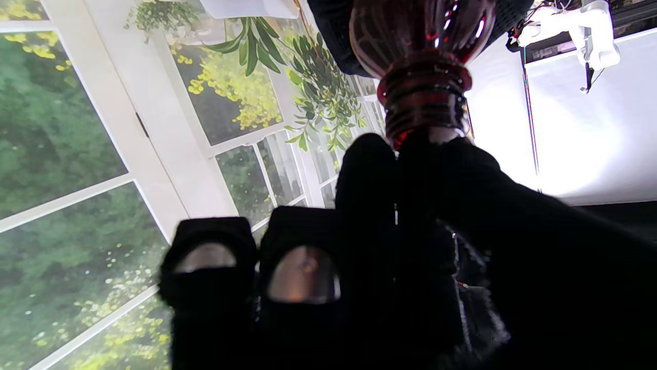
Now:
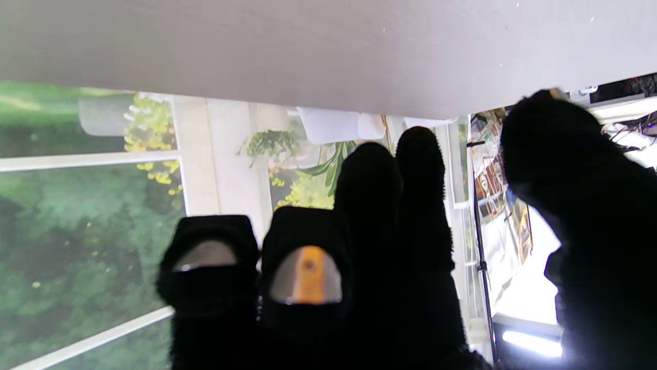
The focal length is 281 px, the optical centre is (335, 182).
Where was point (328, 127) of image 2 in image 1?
[229, 3]
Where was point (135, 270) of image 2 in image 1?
[47, 149]
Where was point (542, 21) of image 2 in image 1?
out of view
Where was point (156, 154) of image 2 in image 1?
[25, 24]
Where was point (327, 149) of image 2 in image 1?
[233, 24]
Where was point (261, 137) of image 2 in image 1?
[149, 9]
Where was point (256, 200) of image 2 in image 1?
[166, 81]
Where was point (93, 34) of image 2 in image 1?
out of view
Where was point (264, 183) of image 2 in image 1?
[168, 61]
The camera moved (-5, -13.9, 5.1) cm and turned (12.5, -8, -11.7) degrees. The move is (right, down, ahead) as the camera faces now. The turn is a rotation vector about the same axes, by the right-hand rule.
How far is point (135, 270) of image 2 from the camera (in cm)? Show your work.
Same point in image 1: (47, 149)
Lens distortion: small
With the camera's turn undone = (47, 149) rotated by (-12.5, 8, 11.7) degrees = (127, 164)
Parallax in y = 164 - 270 = -106 px
Pixels from centre = 164 - 182 = -18 px
Depth = (focal length * move down - pixels from centre * move ahead) / parallax = (281 * (-13.9) - (-18) * 5.1) / (-106) = (-3905.9 - (-91.8)) / (-106) = -3814.1 / (-106) = 36.0 cm
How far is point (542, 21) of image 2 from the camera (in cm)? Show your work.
Same point in image 1: out of view, so can't triangulate
Estimated depth: about 29.6 cm
